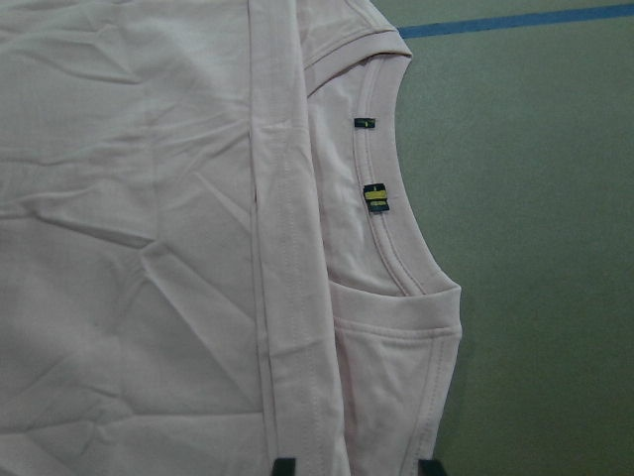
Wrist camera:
Q1. Give me the depth of the surface at column 70, row 438.
A1. Around 8.4 in

Q2. What's the depth of the surface at column 172, row 423 in this frame?
A2. Around 8.4 in

Q3. Can you tell if the surface at column 309, row 378 is more than 5 in away from the camera? Return a boolean.
A3. True

Q4. Report the depth value at the surface at column 620, row 375.
A4. Around 8.3 in

